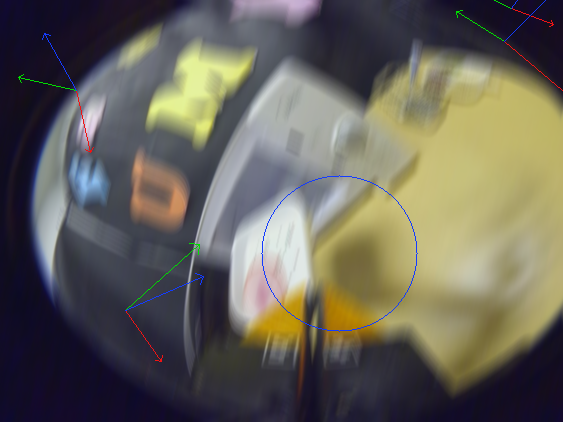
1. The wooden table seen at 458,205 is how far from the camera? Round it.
roughly 0.15 meters
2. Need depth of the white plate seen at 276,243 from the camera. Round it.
roughly 0.22 meters
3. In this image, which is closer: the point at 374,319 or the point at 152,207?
the point at 374,319
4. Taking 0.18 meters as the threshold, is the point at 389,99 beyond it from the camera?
yes
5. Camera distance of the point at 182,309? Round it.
roughly 0.67 meters
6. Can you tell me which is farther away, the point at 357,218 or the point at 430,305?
the point at 357,218
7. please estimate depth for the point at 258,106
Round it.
roughly 0.16 meters
